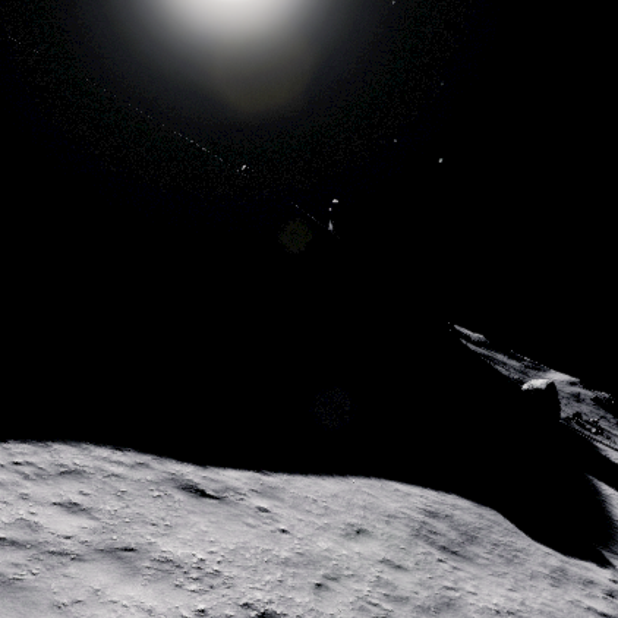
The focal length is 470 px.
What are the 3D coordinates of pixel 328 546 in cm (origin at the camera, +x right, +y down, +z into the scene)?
(37, 449, 866)

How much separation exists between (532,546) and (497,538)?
59.8 inches

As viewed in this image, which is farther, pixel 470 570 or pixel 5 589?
pixel 470 570

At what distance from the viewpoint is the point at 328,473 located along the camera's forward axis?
1269 cm

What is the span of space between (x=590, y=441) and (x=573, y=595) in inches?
1399

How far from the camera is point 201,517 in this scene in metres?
8.06

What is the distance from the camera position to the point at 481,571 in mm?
10319

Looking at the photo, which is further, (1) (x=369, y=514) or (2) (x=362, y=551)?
(1) (x=369, y=514)

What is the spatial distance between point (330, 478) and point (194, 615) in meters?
6.95

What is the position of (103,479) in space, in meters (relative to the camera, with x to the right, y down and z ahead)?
(-3.58, 3.04, 8.16)

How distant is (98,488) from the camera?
7.86m

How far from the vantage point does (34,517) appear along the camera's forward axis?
6589 mm

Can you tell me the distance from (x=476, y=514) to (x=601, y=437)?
64737 millimetres

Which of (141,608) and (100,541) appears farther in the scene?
(100,541)

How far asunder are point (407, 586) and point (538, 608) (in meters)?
3.45

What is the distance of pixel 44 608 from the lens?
203 inches

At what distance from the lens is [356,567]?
8.30 metres

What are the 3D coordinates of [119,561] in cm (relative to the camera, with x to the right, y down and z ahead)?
(-255, 345, 630)

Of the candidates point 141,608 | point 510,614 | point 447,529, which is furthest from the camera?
point 447,529

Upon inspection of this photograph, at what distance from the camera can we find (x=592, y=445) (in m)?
38.8

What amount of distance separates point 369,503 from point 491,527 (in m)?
4.71

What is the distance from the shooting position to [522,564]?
11.8 metres

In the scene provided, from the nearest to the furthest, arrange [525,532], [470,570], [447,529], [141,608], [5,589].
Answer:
[5,589], [141,608], [470,570], [447,529], [525,532]
